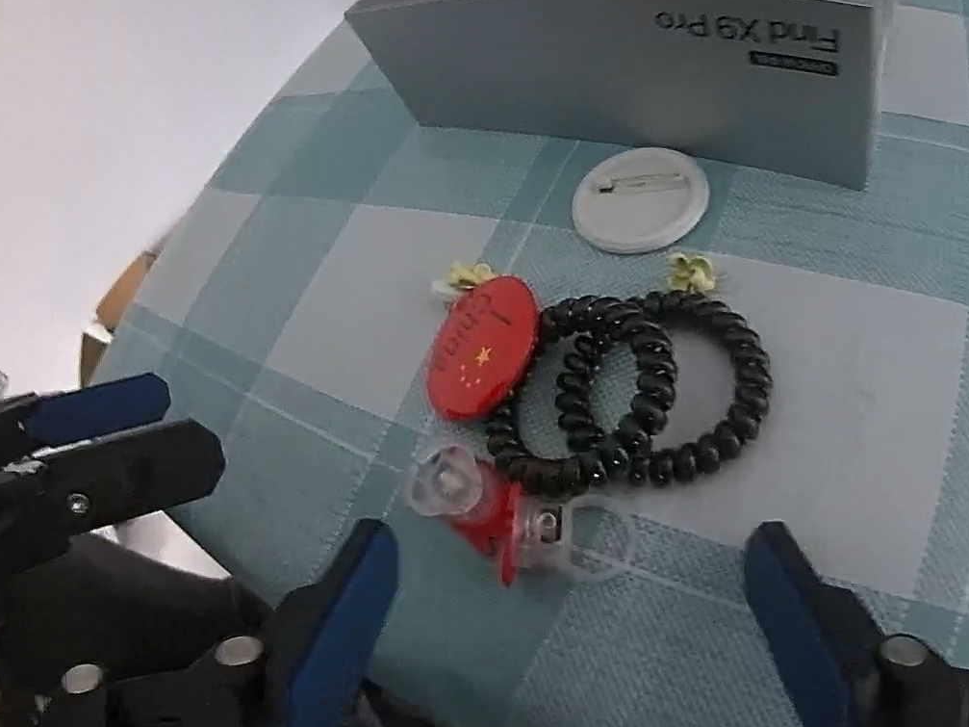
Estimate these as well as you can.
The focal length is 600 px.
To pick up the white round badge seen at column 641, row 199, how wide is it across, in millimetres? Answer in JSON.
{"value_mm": 42}
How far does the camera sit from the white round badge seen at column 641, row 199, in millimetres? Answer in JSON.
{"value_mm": 173}
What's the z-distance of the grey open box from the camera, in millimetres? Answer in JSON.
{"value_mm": 151}
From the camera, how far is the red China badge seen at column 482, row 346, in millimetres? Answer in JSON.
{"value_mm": 154}
